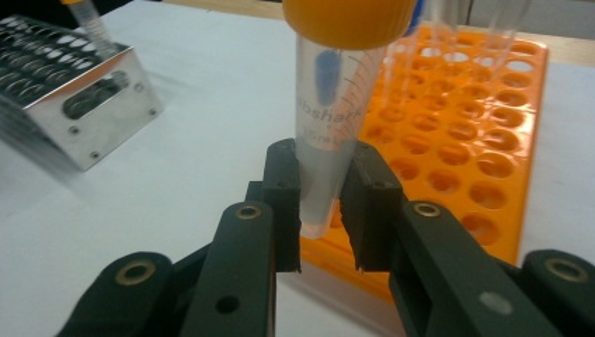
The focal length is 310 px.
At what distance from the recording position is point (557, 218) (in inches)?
7.89

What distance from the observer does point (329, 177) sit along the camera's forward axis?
0.09m

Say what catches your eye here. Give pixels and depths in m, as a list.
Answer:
- metal rack (63, 84): 0.246 m
- tube (330, 120): 0.069 m

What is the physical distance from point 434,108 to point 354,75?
17.6 cm

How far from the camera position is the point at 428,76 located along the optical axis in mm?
235

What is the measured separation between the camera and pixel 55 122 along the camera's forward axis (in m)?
0.25

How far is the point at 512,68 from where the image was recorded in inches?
9.10

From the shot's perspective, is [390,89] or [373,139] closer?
[373,139]

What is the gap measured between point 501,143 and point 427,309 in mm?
157

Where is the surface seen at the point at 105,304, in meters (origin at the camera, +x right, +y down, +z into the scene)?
(-0.032, 0.023, 0.051)

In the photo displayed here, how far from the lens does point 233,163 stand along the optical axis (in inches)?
10.53

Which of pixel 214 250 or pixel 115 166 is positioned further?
pixel 115 166

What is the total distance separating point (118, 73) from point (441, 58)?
0.28 meters

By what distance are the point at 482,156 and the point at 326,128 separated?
0.480ft

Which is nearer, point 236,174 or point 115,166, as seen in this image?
point 236,174

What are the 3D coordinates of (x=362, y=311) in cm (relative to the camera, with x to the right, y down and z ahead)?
(3.8, 8.2, 17.5)

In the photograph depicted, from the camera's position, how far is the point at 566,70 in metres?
0.30

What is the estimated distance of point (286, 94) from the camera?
32.5 centimetres
